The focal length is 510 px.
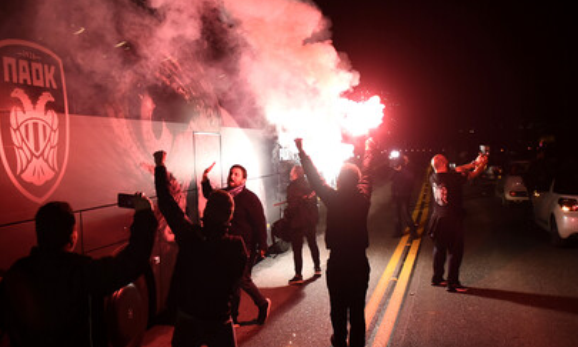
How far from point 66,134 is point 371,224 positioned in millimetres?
10644

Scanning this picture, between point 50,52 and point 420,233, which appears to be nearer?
point 50,52

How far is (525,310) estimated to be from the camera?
6.73 meters

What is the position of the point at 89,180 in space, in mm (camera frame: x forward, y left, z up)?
(4876, 1987, -70)

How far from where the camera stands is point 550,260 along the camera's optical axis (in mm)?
9647

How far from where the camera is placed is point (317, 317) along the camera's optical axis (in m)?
6.53

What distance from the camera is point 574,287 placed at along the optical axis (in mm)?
7799

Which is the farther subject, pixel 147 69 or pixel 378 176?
pixel 378 176

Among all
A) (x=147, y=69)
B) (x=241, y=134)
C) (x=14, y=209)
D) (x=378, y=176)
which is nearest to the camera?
(x=14, y=209)

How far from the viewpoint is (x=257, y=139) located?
9892mm

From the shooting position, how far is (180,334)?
3.53 meters

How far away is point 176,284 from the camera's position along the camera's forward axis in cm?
362

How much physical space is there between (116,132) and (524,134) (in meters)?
67.7

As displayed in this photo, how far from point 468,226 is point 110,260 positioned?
12543 millimetres

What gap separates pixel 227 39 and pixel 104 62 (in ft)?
13.6

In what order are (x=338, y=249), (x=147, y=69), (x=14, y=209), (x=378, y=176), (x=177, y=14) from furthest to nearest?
(x=378, y=176) > (x=177, y=14) > (x=147, y=69) > (x=338, y=249) > (x=14, y=209)

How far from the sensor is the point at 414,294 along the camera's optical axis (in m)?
7.51

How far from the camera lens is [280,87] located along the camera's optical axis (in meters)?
10.8

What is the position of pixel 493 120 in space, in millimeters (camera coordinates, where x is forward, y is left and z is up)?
(64319, -24720, 6427)

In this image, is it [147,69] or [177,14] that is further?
[177,14]

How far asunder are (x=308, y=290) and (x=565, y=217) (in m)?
5.68

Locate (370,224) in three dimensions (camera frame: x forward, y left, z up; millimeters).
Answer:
(14145, -2209, -1414)

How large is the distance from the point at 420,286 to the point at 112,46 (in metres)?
5.64
